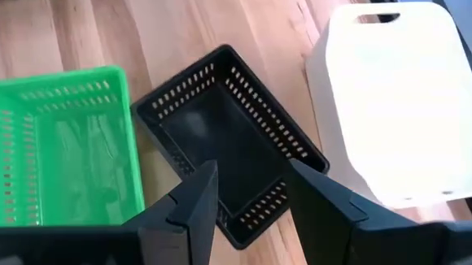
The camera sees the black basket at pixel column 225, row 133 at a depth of 29.7 centimetres.
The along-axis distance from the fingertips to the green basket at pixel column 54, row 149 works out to 14.6 centimetres.
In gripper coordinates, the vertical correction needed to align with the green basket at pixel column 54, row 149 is 6.0 centimetres down.
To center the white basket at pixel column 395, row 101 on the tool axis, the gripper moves 20.3 centimetres to the right and 3.3 centimetres down.
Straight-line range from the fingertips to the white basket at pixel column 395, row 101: 31.0 centimetres.
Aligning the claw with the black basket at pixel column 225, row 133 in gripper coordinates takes 1.5 centimetres to the left and 5.7 centimetres down.
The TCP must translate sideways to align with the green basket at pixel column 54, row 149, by 18.9 centimetres to the left.
